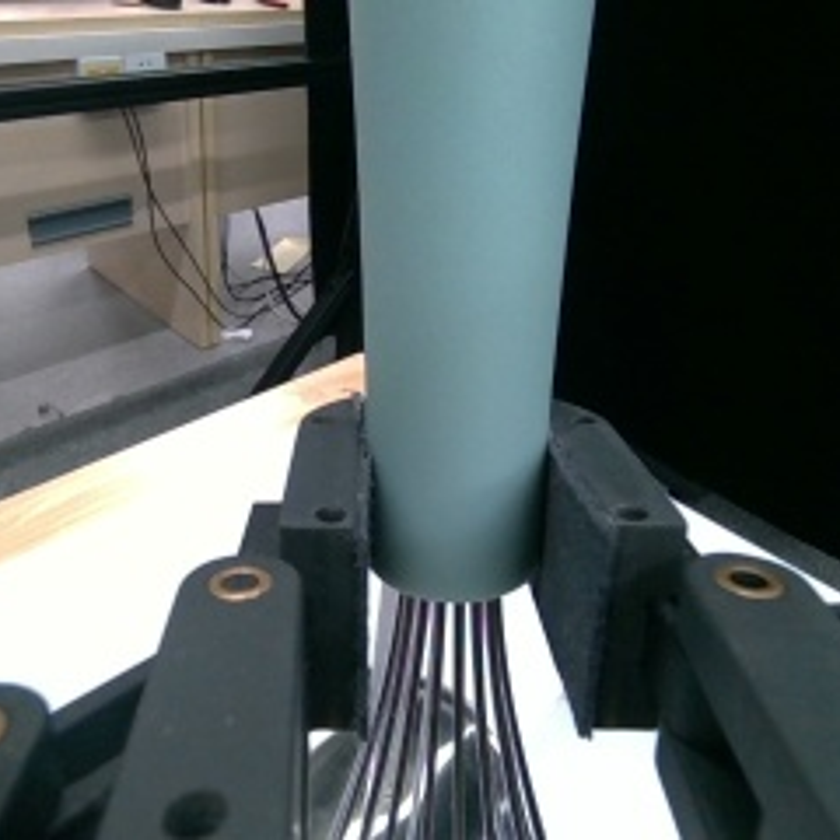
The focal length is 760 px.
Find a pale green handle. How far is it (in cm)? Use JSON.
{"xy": [467, 64], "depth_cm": 7.1}
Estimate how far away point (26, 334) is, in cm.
179.2
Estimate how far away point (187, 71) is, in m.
1.105
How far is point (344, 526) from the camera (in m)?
0.074
